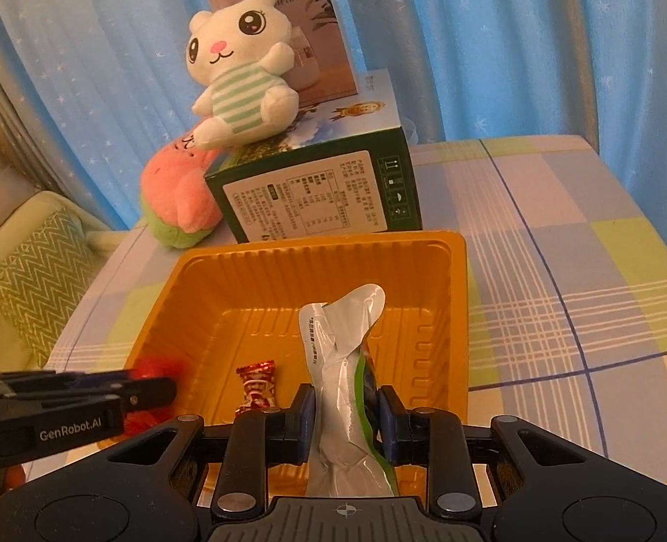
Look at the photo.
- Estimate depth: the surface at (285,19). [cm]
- 31.6 centimetres
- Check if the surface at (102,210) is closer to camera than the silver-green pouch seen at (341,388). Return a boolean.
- false
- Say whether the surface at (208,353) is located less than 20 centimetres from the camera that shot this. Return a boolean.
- false
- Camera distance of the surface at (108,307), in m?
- 0.474 metres
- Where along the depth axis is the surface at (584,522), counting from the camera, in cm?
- 4.1 centimetres
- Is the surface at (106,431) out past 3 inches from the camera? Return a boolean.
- true
